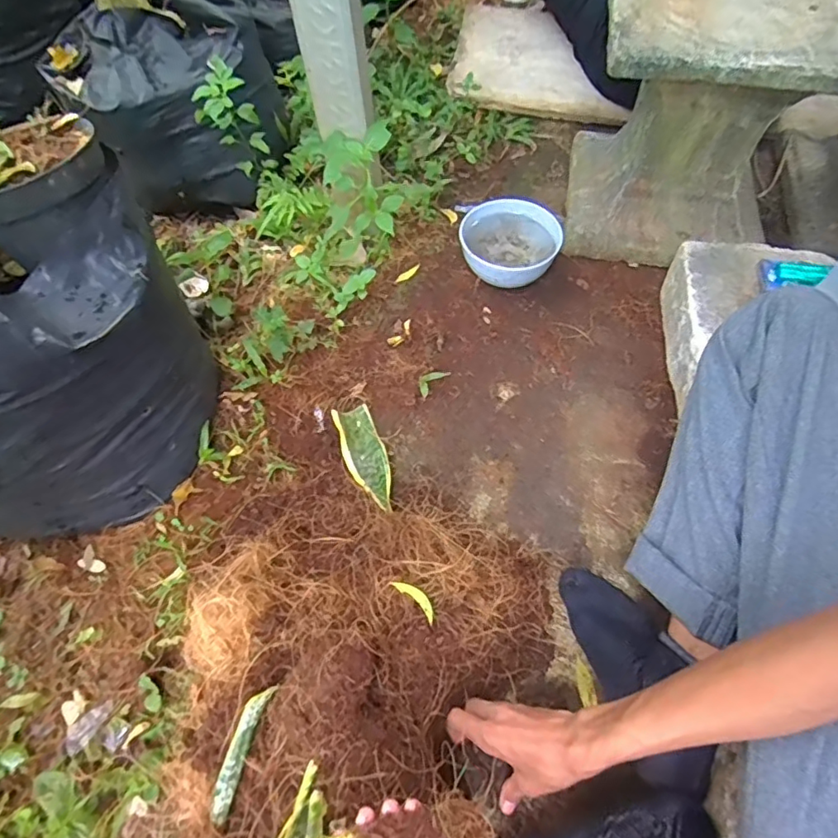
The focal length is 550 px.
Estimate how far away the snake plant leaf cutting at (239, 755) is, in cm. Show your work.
Opposite edges: (266, 688), (213, 824)
Physical size ≈ 12.2 cm
Apparent size = sqrt((266 - 213)^2 + (824 - 688)^2) = 146 px
Distance from the camera = focal length * physical size / apparent size = 550 * 12.2 / 146 = 46.0 cm
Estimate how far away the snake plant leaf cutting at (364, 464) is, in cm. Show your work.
Opposite edges: (353, 409), (388, 512)
Physical size ≈ 13.4 cm
Apparent size = sqrt((388 - 353)^2 + (512 - 409)^2) = 109 px
Distance from the camera = focal length * physical size / apparent size = 550 * 13.4 / 109 = 67.6 cm
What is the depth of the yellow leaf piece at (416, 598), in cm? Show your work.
Opposite edges: (391, 581), (433, 624)
Physical size ≈ 5.6 cm
Apparent size = sqrt((433 - 391)^2 + (624 - 581)^2) = 60 px
Distance from the camera = focal length * physical size / apparent size = 550 * 5.6 / 60 = 51.3 cm
